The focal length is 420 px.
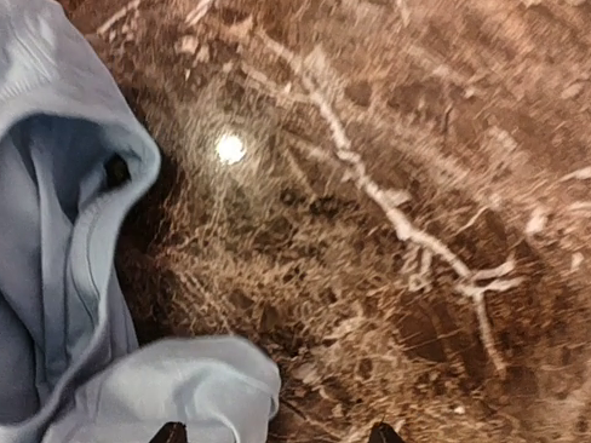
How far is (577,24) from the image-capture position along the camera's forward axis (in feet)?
0.668

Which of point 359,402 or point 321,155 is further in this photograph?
point 321,155

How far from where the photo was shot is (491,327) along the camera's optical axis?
18.2cm

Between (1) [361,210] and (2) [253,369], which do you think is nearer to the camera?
(2) [253,369]

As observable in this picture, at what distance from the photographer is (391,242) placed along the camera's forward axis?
7.75 inches

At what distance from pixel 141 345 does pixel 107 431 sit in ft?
0.221

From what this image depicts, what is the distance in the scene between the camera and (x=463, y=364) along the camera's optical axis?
0.180 metres

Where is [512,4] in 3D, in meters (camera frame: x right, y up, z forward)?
(0.137, 0.136, 0.212)

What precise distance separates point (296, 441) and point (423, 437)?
0.062 metres

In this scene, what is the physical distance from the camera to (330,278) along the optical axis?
0.198m

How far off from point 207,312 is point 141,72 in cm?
15.5

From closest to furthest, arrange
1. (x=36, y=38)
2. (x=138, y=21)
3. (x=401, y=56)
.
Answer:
(x=36, y=38) < (x=401, y=56) < (x=138, y=21)

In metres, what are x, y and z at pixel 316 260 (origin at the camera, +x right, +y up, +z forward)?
(0.010, -0.019, 0.200)

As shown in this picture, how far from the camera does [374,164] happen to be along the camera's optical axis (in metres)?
0.205

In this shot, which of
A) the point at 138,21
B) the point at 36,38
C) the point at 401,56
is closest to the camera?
the point at 36,38

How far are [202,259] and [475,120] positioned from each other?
0.161 m

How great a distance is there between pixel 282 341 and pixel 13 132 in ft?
0.537

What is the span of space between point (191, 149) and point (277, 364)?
0.404 feet

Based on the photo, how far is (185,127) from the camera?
0.225 meters

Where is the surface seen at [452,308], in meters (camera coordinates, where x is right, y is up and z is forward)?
(0.075, -0.041, 0.187)

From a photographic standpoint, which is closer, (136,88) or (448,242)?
(448,242)

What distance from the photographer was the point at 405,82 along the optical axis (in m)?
0.211

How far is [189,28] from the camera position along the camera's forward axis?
240 millimetres
